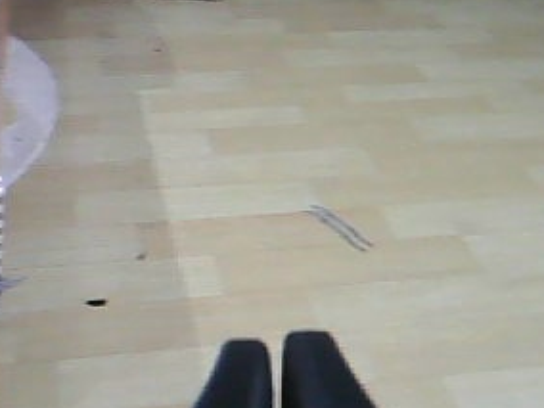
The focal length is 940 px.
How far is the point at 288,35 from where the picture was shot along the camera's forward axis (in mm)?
2721

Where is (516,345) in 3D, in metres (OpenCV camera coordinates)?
(0.404, 0.234, 1.587)

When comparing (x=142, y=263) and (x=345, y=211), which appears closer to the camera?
(x=142, y=263)

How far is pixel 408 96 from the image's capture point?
2398mm

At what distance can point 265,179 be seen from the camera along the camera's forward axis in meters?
2.012

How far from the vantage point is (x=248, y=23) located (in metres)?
2.780

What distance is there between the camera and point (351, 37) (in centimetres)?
273.2

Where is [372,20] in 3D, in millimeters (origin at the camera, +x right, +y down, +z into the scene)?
(305, -556, 2851)

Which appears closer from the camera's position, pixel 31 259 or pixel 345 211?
pixel 31 259

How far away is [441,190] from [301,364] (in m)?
1.935

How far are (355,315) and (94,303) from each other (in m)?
0.444

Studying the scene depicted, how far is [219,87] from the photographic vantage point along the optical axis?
2.395 metres

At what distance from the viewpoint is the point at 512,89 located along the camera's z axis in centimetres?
247.9

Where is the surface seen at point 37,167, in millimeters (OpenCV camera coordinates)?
(-492, -76, 1996)

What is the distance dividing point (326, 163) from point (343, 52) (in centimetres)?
64.2

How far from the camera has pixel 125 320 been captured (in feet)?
5.188

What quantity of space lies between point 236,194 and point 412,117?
57.4 centimetres

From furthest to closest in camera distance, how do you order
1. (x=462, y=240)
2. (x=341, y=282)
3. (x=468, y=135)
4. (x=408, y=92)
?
(x=408, y=92) > (x=468, y=135) > (x=462, y=240) > (x=341, y=282)

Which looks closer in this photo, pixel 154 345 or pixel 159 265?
pixel 154 345

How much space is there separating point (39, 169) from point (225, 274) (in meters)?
0.530

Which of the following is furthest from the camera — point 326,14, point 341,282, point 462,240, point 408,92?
point 326,14

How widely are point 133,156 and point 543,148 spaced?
3.076 feet

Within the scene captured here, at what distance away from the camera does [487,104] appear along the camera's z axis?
2388 millimetres
